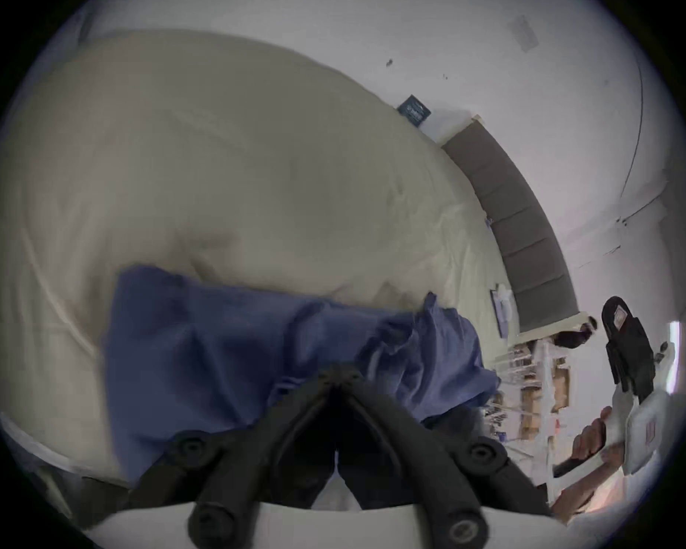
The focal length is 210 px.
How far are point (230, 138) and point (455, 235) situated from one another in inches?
20.12

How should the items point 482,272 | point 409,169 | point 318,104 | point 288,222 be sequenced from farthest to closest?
point 482,272 > point 409,169 > point 318,104 > point 288,222

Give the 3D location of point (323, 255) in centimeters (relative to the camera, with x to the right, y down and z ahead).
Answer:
(-2.0, -1.9, 20.8)

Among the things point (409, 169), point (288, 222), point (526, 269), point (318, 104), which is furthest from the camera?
point (526, 269)

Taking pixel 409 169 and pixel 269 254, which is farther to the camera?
pixel 409 169

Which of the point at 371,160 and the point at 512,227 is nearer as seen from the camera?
the point at 371,160

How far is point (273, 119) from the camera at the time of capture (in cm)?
23.5

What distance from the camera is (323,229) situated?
218 mm

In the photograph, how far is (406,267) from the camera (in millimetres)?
292

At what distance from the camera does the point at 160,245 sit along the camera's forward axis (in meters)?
0.11

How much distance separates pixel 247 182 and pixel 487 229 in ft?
2.88

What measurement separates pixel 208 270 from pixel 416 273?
0.27 metres

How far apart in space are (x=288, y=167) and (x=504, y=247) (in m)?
0.90

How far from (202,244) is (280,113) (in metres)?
0.25

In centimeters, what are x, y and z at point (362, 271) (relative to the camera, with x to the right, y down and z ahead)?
(2.2, -0.4, 23.5)

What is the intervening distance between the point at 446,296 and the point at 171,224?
394mm

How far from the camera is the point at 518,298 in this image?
2.115ft

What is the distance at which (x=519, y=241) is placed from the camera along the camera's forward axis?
66.5cm

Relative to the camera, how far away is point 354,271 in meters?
0.23

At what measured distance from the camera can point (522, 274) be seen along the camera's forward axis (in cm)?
64.4

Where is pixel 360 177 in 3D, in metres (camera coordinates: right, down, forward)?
(0.026, -0.148, 0.300)

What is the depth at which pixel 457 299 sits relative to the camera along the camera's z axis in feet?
1.23

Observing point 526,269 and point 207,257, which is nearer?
point 207,257
